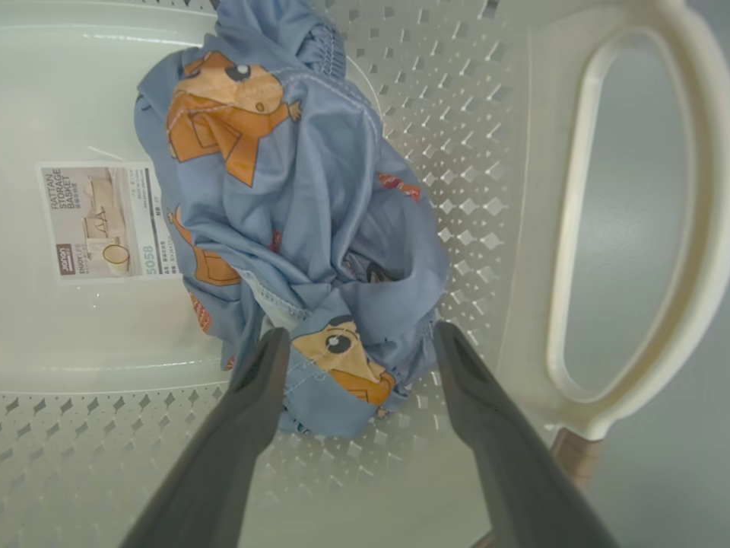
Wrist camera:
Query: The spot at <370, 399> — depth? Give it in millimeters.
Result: 136 millimeters.
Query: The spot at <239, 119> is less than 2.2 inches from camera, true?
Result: No.
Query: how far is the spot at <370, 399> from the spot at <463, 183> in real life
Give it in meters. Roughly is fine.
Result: 0.10 meters.
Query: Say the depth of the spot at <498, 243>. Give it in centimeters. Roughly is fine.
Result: 15 centimeters.
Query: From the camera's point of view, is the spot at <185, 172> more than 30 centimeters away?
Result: No.
